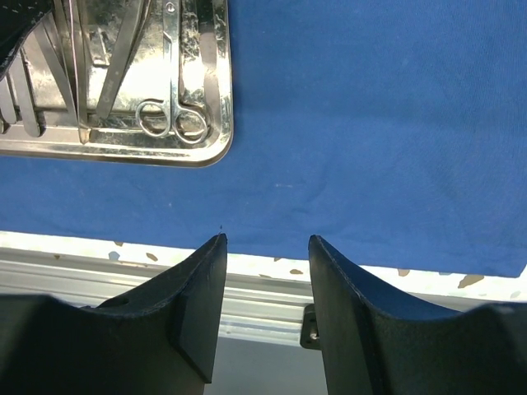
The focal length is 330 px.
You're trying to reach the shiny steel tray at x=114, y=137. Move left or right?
left
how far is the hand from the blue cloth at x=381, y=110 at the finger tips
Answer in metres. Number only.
0.130
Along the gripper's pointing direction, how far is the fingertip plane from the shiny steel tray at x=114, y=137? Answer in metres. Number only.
0.119
